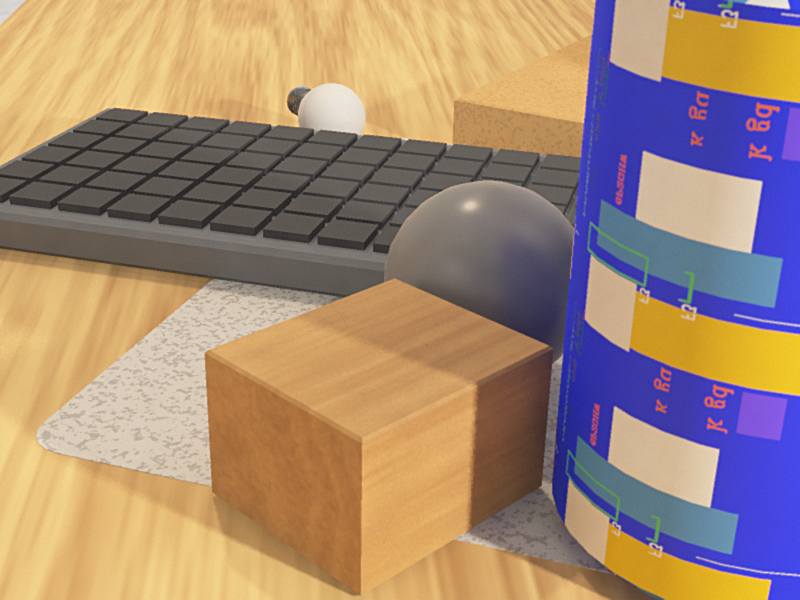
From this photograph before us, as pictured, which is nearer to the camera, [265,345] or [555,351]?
[265,345]

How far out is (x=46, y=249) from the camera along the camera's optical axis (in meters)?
0.406

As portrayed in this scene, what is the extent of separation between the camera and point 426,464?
250 mm

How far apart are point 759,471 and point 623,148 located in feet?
0.215

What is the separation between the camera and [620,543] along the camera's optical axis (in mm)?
245

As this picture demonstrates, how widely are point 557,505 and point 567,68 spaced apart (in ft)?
1.086

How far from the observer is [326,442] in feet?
0.790

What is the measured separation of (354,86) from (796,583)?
43.6cm

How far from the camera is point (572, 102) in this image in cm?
50.4

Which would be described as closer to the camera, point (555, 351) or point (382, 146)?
point (555, 351)

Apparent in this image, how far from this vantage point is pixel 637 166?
21.6 centimetres

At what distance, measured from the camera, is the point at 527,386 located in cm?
26.8

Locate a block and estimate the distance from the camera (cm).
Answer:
(377,427), 23.6 cm

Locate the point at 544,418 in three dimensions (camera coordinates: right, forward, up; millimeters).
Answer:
(34, 277, -28)

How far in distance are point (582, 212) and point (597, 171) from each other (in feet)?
0.043

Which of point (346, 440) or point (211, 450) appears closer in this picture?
point (346, 440)

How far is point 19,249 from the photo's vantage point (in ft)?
1.345

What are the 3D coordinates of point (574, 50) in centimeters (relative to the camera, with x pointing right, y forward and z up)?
(8.7, 59.0, 12.5)
